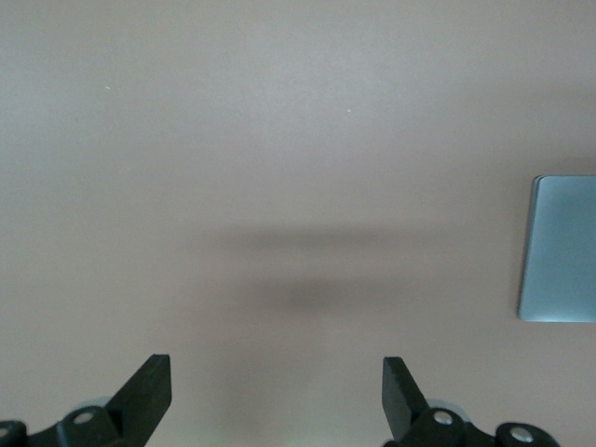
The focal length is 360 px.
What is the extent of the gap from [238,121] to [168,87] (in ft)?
0.345

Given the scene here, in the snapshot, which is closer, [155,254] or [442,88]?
[442,88]

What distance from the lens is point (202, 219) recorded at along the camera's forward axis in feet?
1.694

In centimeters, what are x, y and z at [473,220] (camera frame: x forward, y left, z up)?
(49.7, -23.9, 1.0)

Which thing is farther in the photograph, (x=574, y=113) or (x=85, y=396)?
(x=85, y=396)

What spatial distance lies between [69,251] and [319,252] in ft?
1.231

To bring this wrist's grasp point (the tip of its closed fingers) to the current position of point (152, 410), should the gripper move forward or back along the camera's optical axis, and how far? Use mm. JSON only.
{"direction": "back", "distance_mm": 32}

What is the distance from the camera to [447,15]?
44.6 centimetres

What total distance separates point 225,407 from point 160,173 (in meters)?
0.380

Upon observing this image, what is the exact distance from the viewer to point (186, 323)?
55.1 centimetres

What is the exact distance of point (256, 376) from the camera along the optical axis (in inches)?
22.16

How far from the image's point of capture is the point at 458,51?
45.4cm

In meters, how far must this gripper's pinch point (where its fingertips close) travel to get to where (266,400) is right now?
0.461

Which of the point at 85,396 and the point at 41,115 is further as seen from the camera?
the point at 85,396

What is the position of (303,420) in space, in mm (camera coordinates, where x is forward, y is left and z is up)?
(574, -4, -309)

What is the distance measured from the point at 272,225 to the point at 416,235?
203 mm

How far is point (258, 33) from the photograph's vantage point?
0.462 meters

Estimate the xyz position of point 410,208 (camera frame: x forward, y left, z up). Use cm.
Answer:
(49.8, -15.1, 2.7)

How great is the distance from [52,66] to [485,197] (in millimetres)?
614

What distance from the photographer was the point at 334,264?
52.0cm

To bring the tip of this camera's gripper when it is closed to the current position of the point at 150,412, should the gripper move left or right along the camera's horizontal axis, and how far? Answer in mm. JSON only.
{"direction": "left", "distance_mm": 44}

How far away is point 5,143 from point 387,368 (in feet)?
2.001

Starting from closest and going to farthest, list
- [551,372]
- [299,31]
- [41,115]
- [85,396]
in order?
[299,31]
[41,115]
[551,372]
[85,396]

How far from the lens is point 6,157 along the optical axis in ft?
1.682

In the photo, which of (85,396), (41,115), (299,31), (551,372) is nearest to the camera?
(299,31)

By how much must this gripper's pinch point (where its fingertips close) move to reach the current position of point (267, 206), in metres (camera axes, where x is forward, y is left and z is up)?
(0.343, 0.036, 0.092)

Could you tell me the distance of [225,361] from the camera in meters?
0.560
